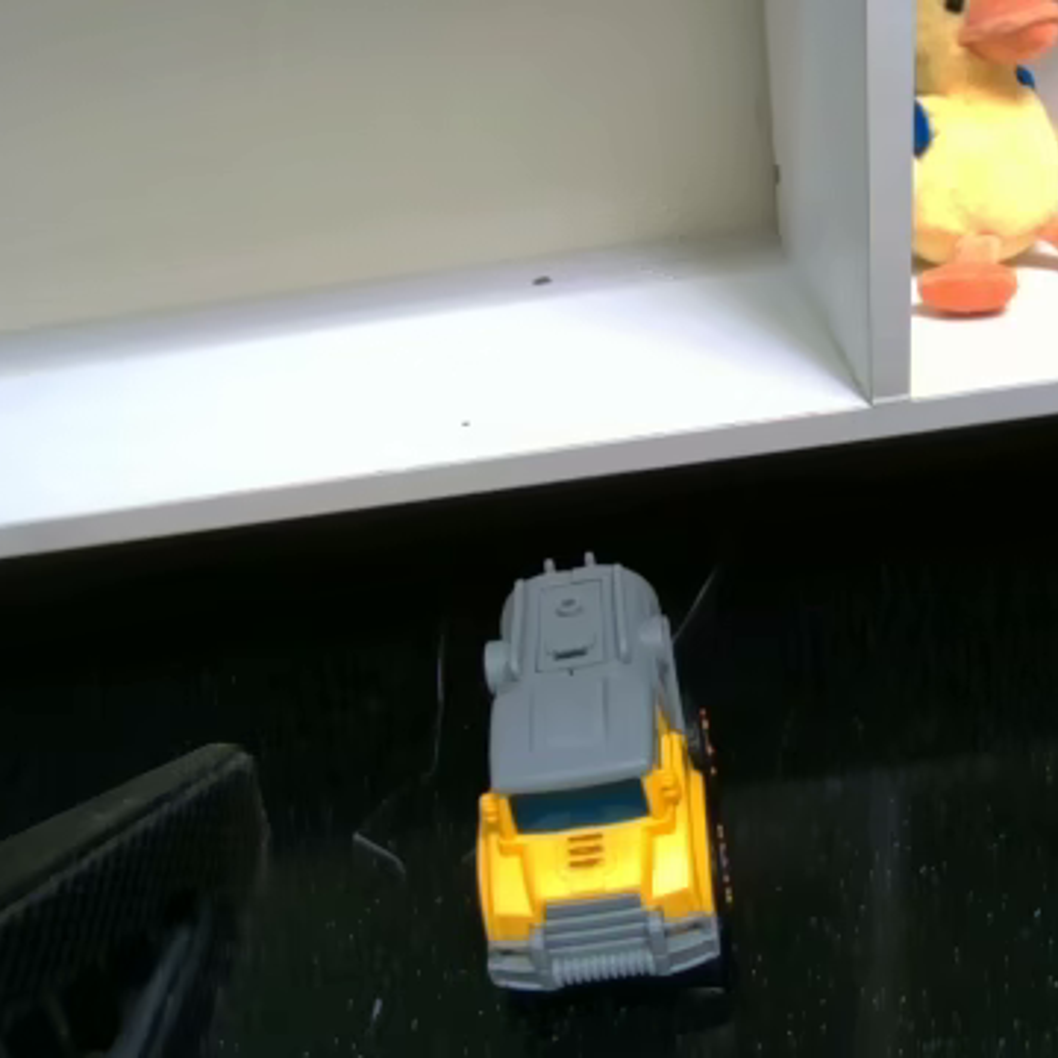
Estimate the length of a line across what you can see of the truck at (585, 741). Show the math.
True size ≈ 10.9 cm
Opposite edges: (565, 571), (613, 979)
Size in the image = √((613 − 565)² + (979 − 571)²) = 411 px
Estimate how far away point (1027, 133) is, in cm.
35.8
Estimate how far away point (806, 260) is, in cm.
38.7
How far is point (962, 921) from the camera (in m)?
0.26
